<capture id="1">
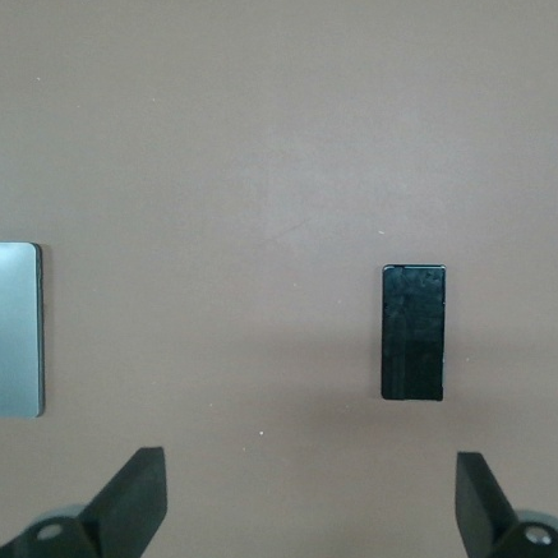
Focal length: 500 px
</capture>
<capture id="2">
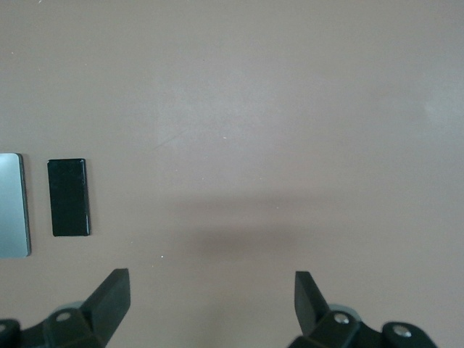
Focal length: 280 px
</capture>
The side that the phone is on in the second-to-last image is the right.
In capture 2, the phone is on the left.
